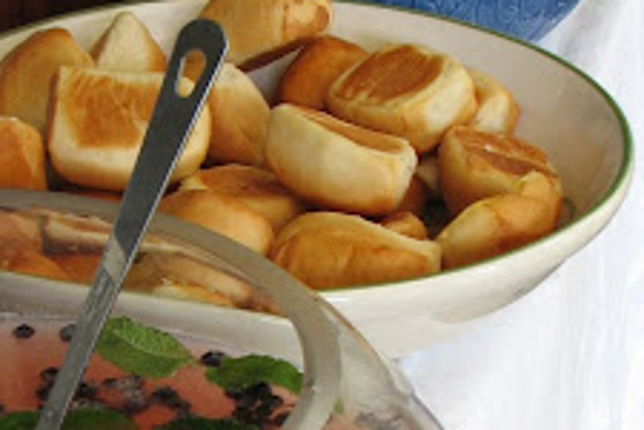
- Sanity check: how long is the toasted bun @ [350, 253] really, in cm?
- About 7.6 cm.
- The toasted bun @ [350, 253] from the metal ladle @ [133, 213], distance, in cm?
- About 23.9 cm.
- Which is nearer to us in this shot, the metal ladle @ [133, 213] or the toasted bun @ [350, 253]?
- The metal ladle.
